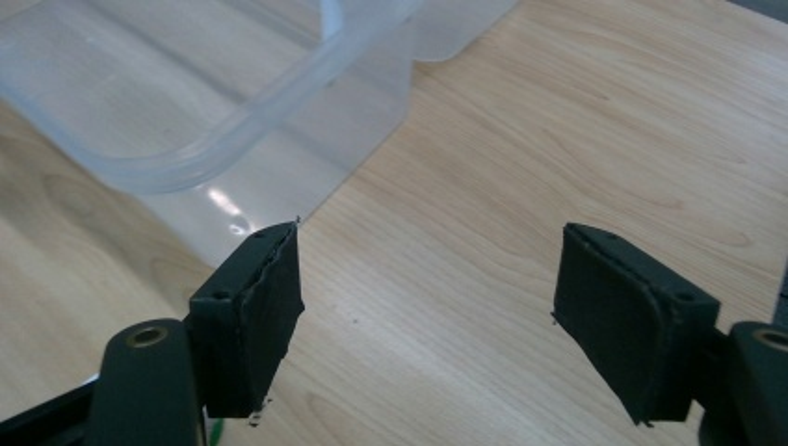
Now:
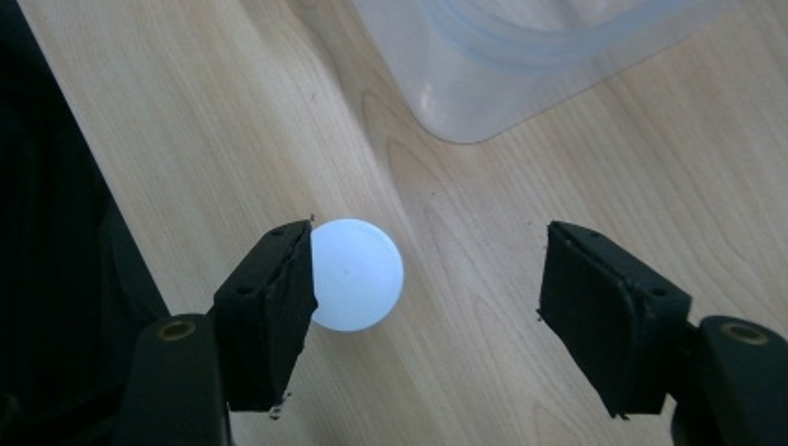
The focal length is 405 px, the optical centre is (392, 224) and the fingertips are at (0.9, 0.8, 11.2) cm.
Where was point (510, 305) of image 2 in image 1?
[351, 394]
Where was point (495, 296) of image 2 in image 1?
[329, 388]
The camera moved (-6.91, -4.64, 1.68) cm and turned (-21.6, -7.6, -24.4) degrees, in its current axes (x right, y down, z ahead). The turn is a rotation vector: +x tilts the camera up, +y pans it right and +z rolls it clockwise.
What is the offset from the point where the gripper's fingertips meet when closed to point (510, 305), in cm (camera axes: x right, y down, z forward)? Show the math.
Same point in image 1: (351, 394)
Lens distortion: small
With the camera's turn undone = (351, 394) rotated by (21.6, 7.6, 24.4) degrees = (375, 217)
Disparity in x = 375 - 510 = -135 px
Pixels from centre = 375 - 392 = -17 px
Depth = (focal length · move right - pixels from centre · move ahead) / disparity = (405 · (-6.91) - (-17) · 1.68) / (-135) = (-2798.55 - (-28.56)) / (-135) = -2769.99 / (-135) = 20.5 cm
Right of the camera = (x - centre x) · depth / focal length = (510 - 392) · 20.5 / 405 = 6.0 cm
Down from the camera = (y - centre y) · depth / focal length = (305 - 224) · 20.5 / 405 = 4.1 cm
Offset = (right, down, depth) - fingertips = (6.0, 4.1, 20.5) - (0.9, 0.8, 11.2) = (5.1, 3.3, 9.3) cm
Between the fingers? no
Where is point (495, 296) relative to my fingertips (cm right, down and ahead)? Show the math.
Same point in image 1: (329, 388)
Lens distortion: small
With the camera's turn undone = (329, 388) rotated by (21.6, 7.6, 24.4) degrees = (358, 204)
Disparity in x = 358 - 495 = -137 px
Pixels from centre = 358 - 392 = -34 px
Depth = (focal length · move right - pixels from centre · move ahead) / disparity = (405 · (-6.91) - (-34) · 1.68) / (-137) = (-2798.55 - (-57.12)) / (-137) = -2741.43 / (-137) = 20.0 cm
Right of the camera = (x - centre x) · depth / focal length = (495 - 392) · 20.0 / 405 = 5.1 cm
Down from the camera = (y - centre y) · depth / focal length = (296 - 224) · 20.0 / 405 = 3.6 cm
Offset = (right, down, depth) - fingertips = (5.1, 3.6, 20.0) - (0.9, 0.8, 11.2) = (4.2, 2.8, 8.8) cm
Between the fingers? no
